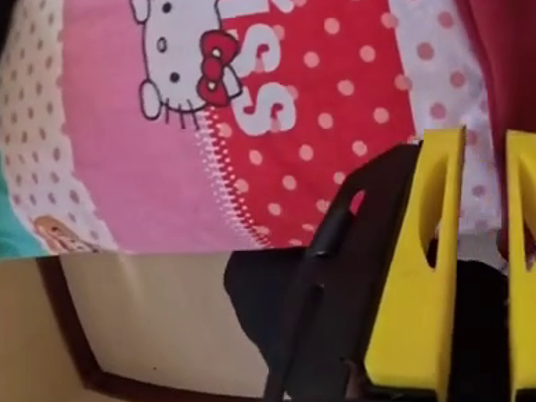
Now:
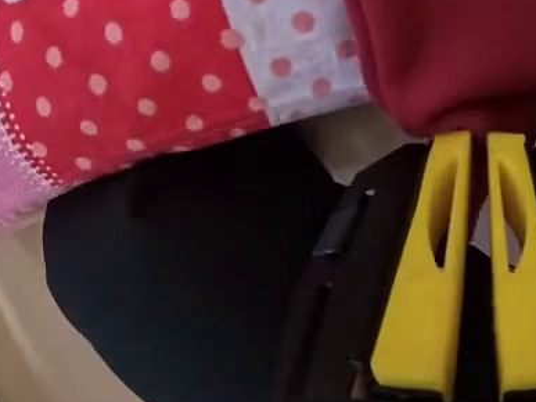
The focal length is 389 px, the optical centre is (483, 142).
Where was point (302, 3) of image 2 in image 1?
[481, 179]
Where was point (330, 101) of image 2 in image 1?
[484, 232]
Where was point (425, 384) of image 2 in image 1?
on the gripper
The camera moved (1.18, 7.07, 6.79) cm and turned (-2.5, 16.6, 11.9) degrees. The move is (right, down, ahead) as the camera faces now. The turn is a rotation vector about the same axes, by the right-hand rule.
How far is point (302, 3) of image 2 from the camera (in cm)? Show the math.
Same point in image 1: (481, 179)
Lens distortion: too large to triangulate
Depth ≈ 13.6 cm
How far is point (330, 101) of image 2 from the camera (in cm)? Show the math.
Same point in image 1: (484, 232)
Lens distortion: too large to triangulate
Depth ≈ 17.0 cm
